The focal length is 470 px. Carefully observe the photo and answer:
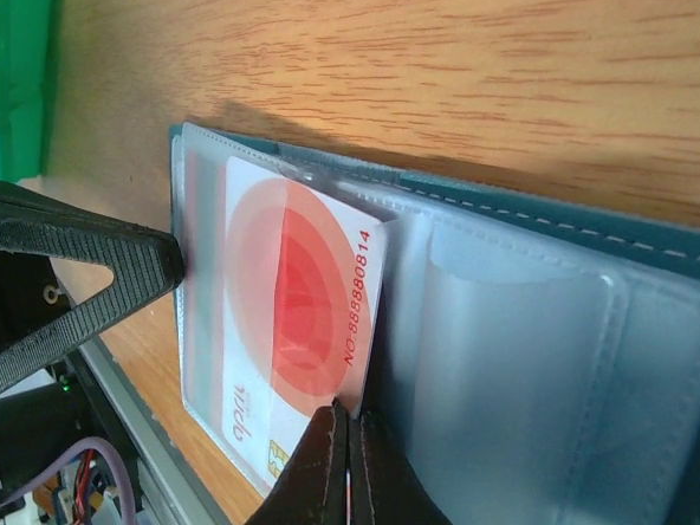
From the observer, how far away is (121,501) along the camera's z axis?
28.9cm

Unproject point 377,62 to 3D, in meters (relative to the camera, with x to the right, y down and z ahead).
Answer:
(0.005, -0.036, 0.084)

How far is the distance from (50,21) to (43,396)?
0.25 meters

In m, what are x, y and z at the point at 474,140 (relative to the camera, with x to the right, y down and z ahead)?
(0.019, -0.019, 0.072)

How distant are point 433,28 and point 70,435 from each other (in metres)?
0.37

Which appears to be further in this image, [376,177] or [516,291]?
[376,177]

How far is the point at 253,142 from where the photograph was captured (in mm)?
116

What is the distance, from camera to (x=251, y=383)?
0.389ft

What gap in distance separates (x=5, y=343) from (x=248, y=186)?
0.10 meters

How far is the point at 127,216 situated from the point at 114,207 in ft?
0.06

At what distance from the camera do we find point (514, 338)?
6.5 centimetres

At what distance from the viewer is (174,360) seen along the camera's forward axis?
20.3cm

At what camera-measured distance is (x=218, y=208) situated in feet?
0.38

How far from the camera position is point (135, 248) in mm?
127

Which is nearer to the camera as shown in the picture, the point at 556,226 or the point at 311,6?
the point at 556,226

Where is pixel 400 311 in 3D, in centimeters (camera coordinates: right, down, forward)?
(0.9, 0.9, 8.2)

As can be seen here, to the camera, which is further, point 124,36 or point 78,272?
point 78,272

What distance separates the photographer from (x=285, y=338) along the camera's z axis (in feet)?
0.33

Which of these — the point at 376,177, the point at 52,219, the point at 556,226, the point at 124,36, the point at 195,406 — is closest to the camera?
the point at 556,226

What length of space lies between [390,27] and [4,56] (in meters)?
0.26

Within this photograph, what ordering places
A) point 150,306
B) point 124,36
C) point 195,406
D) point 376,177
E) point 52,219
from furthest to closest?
point 150,306 > point 124,36 > point 195,406 > point 52,219 > point 376,177

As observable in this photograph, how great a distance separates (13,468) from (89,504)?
54 millimetres

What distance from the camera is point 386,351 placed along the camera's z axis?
0.282ft
